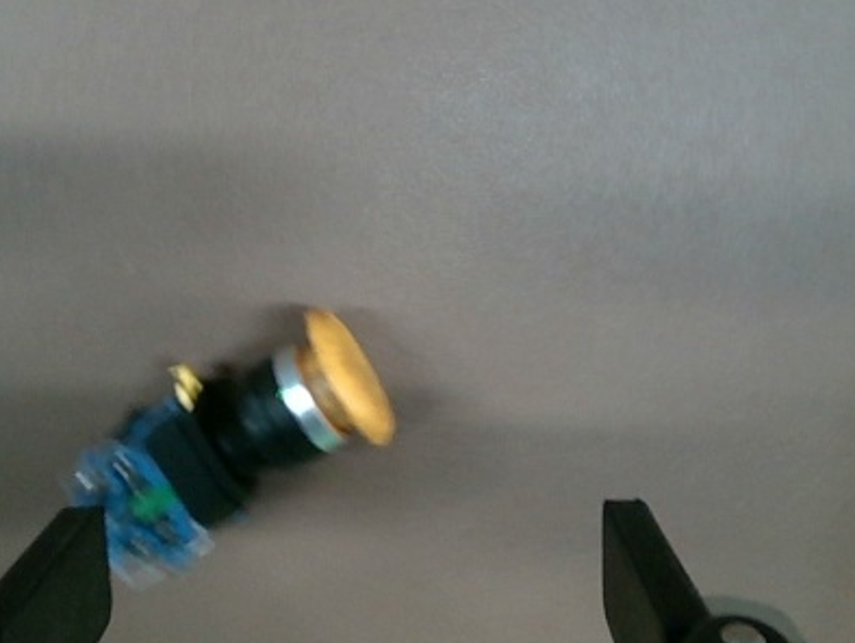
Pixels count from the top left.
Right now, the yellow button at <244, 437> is 2 in from the gripper tips.
